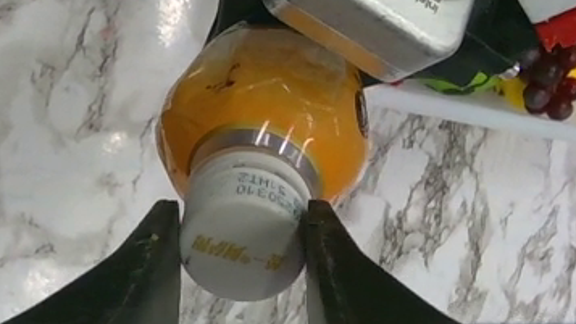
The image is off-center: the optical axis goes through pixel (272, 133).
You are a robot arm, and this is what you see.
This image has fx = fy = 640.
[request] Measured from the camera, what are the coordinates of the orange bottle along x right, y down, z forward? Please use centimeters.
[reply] (-0.2, 0.0, 15.6)
